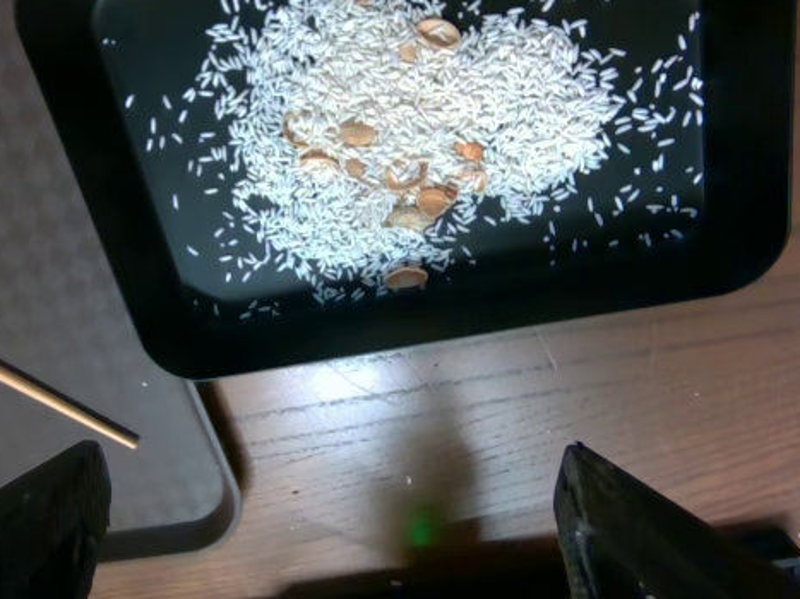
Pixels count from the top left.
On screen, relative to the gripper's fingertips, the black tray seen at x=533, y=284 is higher.
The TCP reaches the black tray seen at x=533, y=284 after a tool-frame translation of 3.8 in right, 1.4 in down and 6.5 in forward.
